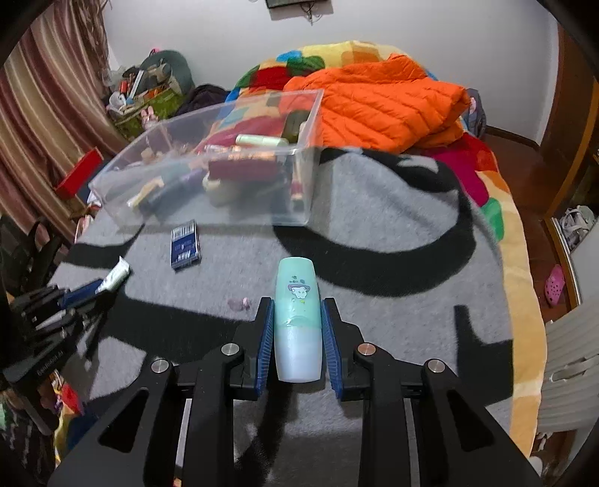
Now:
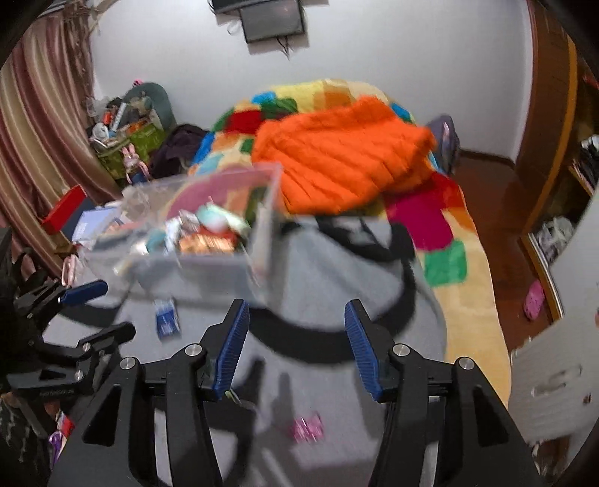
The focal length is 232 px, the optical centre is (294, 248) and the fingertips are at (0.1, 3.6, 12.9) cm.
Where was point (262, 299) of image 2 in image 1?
[303, 215]
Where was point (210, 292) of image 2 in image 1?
[240, 217]
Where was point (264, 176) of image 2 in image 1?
[305, 99]
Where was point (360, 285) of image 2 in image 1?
[415, 208]
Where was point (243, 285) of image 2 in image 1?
[280, 206]
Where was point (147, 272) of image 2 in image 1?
[167, 202]
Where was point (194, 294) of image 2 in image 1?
[221, 220]
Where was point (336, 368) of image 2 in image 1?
[393, 297]
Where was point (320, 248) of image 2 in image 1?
[368, 170]
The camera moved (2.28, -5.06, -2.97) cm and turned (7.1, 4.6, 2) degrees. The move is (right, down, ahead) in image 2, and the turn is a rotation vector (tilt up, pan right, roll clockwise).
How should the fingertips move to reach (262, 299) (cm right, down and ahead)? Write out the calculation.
Same point in image 1: (303, 215)
Lens distortion: small
Without the rotation = (303, 215) rotated by (-7.1, -4.6, -2) degrees = (284, 244)
Parallax in y = 244 - 299 = -55 px
Pixels from centre = 244 - 248 = -4 px
Depth = (focal length * move down - pixels from centre * move ahead) / parallax = (232 * (-5.06) - (-4) * (-2.97)) / (-55) = (-1173.92 - 11.88) / (-55) = -1185.8 / (-55) = 21.6 cm
Right of the camera = (x - centre x) * depth / focal length = (262 - 294) * 21.6 / 232 = -3.0 cm
Down from the camera = (y - centre y) * depth / focal length = (299 - 248) * 21.6 / 232 = 4.7 cm
From the fingertips = (right, down, depth) - fingertips = (-3.0, 4.7, 21.6) - (0.1, 3.6, 12.9) = (-3.1, 1.1, 8.7) cm
Is that point where the fingertips would close? no
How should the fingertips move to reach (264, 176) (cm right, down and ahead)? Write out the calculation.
Same point in image 1: (305, 99)
Lens distortion: too large to triangulate
Depth ≈ 28.3 cm
Right of the camera ≈ -3.8 cm
Down from the camera ≈ -9.2 cm
From the fingertips = (right, down, depth) - fingertips = (-3.8, -9.2, 28.3) - (0.1, 3.6, 12.9) = (-3.9, -12.8, 15.4) cm
Is that point where the fingertips would close? no
